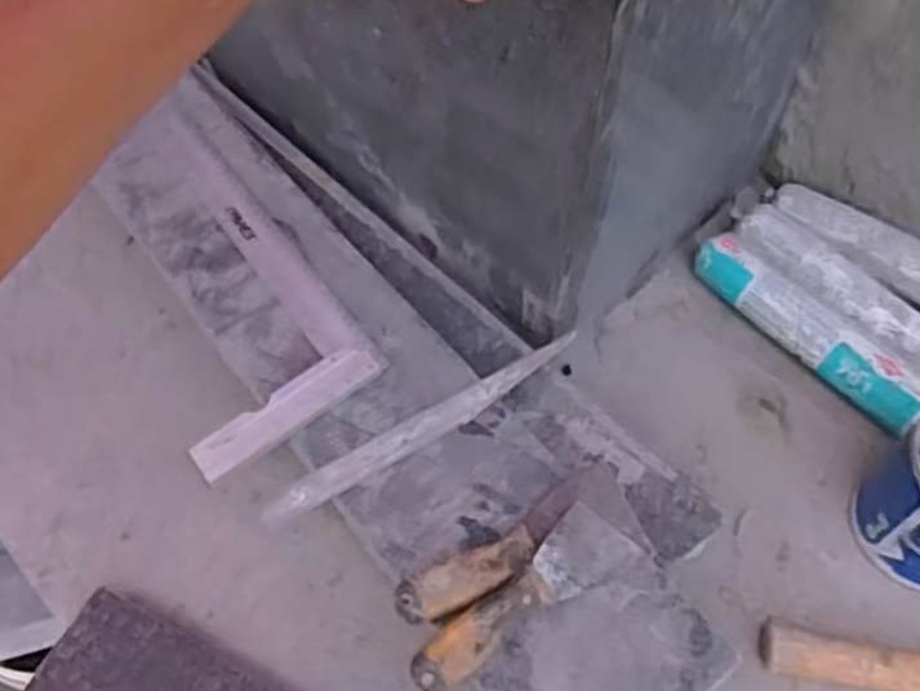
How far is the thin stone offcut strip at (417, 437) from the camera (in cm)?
70.4
